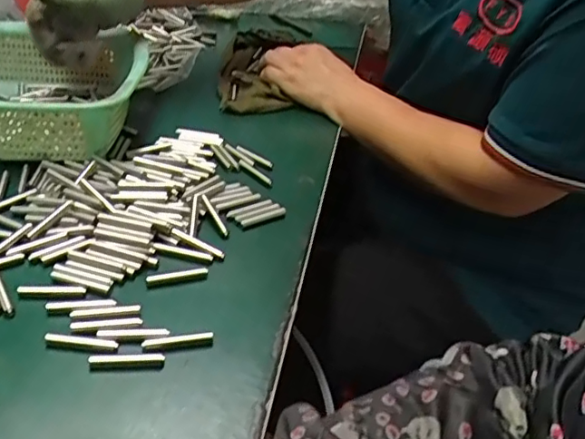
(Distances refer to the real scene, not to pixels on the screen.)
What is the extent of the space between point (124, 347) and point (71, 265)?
95 mm

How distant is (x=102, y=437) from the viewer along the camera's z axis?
325 mm

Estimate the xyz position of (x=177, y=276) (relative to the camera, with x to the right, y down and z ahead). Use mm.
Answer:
(-89, 44, 442)

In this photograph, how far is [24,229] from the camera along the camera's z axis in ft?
1.483

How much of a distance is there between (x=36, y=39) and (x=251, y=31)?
40.0 centimetres

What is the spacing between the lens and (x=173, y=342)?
385mm

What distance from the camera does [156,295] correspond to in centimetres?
43.4

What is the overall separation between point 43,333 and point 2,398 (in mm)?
56

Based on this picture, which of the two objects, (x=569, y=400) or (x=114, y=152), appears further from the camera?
(x=114, y=152)

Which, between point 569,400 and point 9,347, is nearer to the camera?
point 569,400

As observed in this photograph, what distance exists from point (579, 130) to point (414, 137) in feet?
0.493

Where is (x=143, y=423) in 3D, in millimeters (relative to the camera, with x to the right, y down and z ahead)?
(-89, 122, 340)

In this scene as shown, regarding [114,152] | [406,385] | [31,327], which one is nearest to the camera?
[406,385]

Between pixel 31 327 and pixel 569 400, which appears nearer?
pixel 569 400

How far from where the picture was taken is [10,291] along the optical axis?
404mm

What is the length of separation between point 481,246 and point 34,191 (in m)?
0.470

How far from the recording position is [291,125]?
73.8 cm

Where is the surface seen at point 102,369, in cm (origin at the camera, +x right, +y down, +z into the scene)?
(-12.2, 9.7, 36.1)

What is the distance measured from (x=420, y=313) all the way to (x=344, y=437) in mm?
432

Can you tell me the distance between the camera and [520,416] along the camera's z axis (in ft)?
0.938

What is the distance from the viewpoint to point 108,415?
33.8 centimetres

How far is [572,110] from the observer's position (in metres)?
0.582

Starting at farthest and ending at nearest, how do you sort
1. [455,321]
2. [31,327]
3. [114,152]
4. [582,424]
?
1. [455,321]
2. [114,152]
3. [31,327]
4. [582,424]
